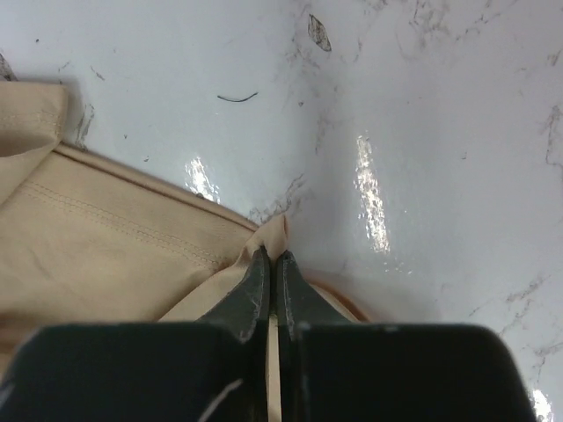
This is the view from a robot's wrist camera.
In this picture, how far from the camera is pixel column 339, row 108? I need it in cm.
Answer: 13.1 centimeters.
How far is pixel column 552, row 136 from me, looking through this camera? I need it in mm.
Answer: Roughly 127 millimeters.
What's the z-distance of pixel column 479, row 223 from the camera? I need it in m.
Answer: Its depth is about 0.140 meters.
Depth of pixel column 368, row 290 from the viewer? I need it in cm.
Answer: Roughly 15.4 centimeters.
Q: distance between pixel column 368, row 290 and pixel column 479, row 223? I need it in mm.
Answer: Roughly 54 millimeters.
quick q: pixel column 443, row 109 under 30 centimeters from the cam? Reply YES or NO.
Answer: YES
